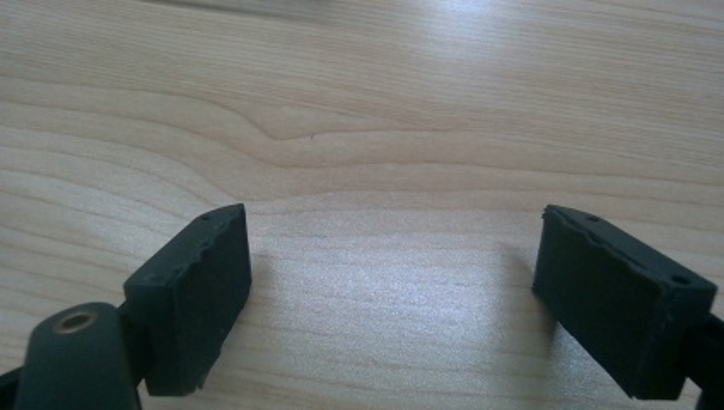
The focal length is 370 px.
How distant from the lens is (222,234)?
0.08 m

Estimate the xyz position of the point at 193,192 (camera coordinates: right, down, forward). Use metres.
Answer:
(-0.054, -0.004, 0.119)

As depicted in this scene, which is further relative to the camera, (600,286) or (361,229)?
(361,229)

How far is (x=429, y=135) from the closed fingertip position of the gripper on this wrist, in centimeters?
3.8

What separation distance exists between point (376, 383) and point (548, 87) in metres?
0.12

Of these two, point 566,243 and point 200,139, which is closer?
point 566,243

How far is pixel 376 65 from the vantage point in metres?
0.14

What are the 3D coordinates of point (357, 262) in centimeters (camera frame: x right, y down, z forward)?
(-0.1, 1.7, 10.9)

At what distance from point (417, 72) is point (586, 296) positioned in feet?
0.33

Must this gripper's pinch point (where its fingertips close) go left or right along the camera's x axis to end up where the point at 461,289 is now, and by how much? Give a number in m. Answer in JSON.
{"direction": "right", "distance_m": 0.020}

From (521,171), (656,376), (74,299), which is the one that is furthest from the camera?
(521,171)

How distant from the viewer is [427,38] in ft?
0.50

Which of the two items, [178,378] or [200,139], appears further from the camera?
[200,139]

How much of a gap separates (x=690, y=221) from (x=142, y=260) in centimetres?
16.8

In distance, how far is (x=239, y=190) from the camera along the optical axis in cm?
11.9

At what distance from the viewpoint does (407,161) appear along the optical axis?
12.5 centimetres

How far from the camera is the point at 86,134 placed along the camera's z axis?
12.9 centimetres

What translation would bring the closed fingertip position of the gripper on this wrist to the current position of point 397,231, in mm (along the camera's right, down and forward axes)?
(2, 2, 1)

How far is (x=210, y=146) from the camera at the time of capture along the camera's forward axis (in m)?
0.13

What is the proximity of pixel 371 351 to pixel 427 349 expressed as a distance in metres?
0.01

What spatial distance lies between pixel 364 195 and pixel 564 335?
6.9 cm

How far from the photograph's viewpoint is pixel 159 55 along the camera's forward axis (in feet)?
0.48

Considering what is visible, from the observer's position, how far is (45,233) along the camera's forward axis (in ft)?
0.37

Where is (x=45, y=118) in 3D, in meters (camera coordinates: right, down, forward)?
(-0.114, -0.031, 0.132)

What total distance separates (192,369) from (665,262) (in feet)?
0.28

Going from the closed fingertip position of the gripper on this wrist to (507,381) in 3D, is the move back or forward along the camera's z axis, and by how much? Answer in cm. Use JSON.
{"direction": "back", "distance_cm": 1.8}

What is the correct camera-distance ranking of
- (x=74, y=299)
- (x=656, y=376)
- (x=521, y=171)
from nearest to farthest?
(x=656, y=376) < (x=74, y=299) < (x=521, y=171)
